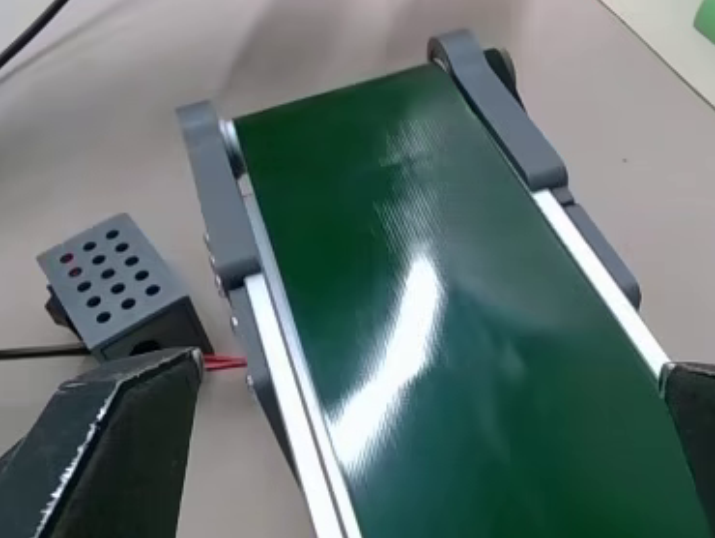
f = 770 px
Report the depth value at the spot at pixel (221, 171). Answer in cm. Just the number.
24.5
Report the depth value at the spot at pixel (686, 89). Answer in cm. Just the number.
36.0
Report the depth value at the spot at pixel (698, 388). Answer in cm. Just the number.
9.2
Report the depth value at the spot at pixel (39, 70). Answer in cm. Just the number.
42.9
